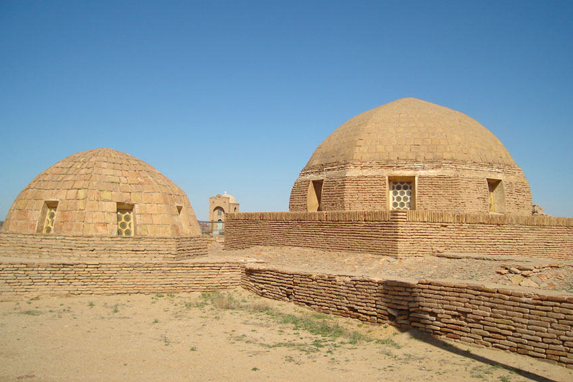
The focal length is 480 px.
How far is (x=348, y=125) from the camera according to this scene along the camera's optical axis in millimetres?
15560

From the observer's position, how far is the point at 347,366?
593 centimetres

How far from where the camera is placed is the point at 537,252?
12.0 metres

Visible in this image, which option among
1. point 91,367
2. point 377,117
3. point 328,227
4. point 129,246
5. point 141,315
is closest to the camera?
point 91,367

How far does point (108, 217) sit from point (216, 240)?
10.1 metres

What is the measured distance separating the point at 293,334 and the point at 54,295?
498cm

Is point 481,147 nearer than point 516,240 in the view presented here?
No

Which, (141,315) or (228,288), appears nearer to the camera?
(141,315)

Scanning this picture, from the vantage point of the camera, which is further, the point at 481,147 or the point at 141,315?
the point at 481,147

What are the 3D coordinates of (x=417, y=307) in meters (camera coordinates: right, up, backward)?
(2.01, -1.79, -7.31)

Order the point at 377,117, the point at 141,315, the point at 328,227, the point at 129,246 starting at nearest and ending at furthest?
1. the point at 141,315
2. the point at 129,246
3. the point at 328,227
4. the point at 377,117

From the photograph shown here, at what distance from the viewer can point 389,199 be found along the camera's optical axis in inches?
520

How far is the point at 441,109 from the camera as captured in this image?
50.4 ft

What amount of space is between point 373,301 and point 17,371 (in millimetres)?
5184

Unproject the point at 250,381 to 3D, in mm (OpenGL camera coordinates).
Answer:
(-402, -2156, -5379)

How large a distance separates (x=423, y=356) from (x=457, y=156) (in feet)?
26.6

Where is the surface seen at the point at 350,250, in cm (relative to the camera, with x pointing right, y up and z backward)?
(158, -145, -1171)

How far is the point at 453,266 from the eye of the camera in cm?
958

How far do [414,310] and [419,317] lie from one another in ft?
0.43

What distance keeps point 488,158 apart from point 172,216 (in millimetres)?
8996

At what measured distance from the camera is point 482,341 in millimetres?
6466

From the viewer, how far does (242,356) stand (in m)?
6.33

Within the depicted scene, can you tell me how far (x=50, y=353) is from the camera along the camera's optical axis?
6.18m
